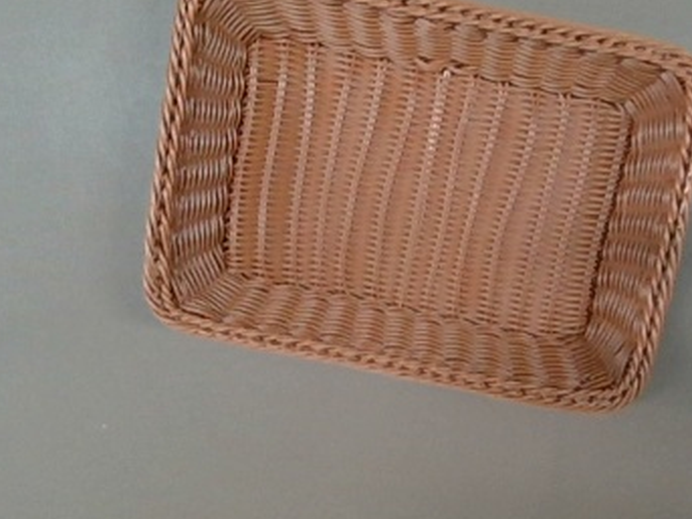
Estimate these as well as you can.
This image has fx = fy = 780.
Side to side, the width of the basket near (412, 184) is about 24 cm.
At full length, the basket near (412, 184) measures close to 34 cm.
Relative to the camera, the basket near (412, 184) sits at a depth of 56 cm.
